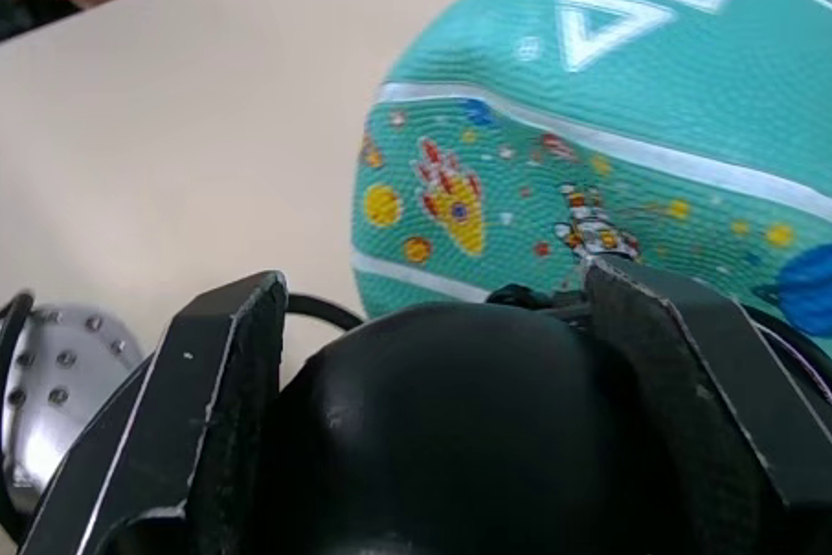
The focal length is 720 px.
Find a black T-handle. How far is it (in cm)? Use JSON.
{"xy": [447, 493], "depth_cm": 6.8}
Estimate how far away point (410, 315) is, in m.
0.088
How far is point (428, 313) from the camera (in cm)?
8.8
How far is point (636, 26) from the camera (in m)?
0.174
